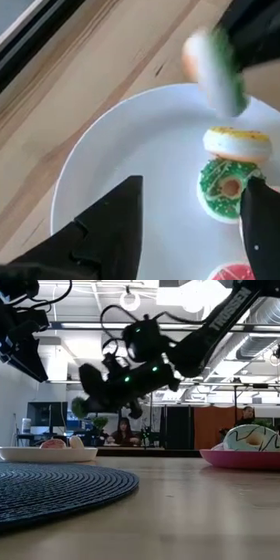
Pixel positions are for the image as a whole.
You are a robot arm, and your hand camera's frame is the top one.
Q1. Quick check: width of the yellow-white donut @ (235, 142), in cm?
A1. About 2 centimeters

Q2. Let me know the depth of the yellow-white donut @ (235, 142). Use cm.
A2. About 26 centimeters

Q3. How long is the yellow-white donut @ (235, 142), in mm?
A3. About 51 millimeters

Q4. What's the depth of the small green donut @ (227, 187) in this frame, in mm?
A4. About 268 millimeters

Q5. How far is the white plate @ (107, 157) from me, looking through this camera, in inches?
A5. About 11 inches

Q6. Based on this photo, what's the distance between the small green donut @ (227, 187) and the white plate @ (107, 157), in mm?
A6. About 97 millimeters

